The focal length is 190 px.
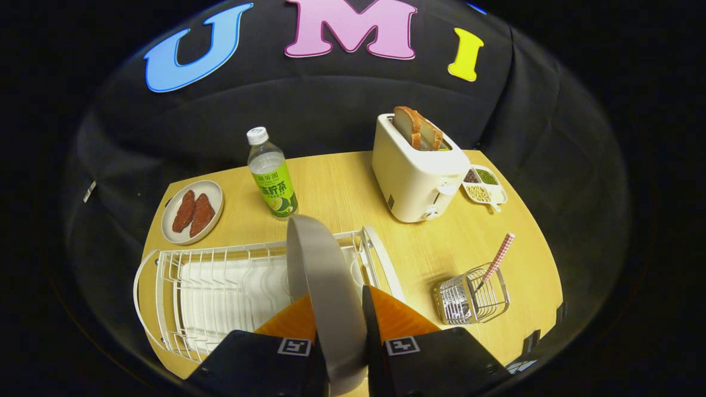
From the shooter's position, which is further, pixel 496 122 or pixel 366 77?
pixel 496 122

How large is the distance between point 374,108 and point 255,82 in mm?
337

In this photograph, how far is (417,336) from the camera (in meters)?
0.061

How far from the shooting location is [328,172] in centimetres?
48.1

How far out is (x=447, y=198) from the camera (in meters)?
0.333

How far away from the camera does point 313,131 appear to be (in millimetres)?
522

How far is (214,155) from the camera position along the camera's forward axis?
1.536 ft

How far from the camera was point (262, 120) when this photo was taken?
442mm

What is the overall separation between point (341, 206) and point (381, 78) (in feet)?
1.356

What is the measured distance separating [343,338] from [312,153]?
1.889 ft

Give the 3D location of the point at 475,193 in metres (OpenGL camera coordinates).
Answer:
(0.321, 0.022, -0.438)

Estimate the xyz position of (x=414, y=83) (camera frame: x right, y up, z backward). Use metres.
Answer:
(0.186, 0.400, -0.469)

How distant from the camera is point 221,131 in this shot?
418mm

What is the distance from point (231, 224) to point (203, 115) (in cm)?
34.9

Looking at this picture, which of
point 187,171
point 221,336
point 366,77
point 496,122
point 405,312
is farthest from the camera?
point 496,122

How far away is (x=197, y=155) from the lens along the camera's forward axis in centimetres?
44.3

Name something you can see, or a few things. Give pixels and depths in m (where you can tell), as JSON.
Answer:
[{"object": "white wire dish rack", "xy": [200, 287]}, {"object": "wooden table", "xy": [343, 180], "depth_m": 0.463}, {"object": "green-labelled bottle", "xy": [270, 175], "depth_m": 0.277}, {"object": "red-and-white checked handle", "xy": [498, 258], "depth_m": 0.205}, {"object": "small wire basket", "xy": [475, 297]}, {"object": "white toaster", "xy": [418, 169], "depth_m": 0.273}]

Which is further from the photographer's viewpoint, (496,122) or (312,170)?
(496,122)
